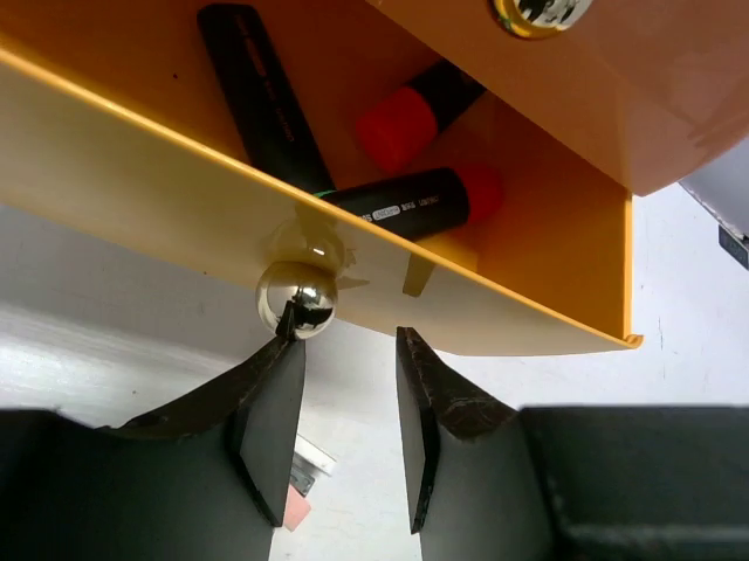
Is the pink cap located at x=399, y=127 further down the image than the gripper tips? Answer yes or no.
No.
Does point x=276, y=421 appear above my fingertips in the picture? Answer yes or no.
No.
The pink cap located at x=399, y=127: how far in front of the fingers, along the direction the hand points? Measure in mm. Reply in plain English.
For the fingertips to be even with the pink cap located at x=399, y=127, the arm must advance 87 mm.
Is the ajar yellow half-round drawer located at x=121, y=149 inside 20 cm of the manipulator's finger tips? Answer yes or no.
yes
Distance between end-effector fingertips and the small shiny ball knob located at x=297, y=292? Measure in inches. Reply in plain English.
The small shiny ball knob located at x=297, y=292 sits 1.3 in from the gripper's fingertips.
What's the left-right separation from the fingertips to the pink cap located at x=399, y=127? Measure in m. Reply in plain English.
The off-center distance of the pink cap located at x=399, y=127 from the gripper centerline is 0.019 m right.
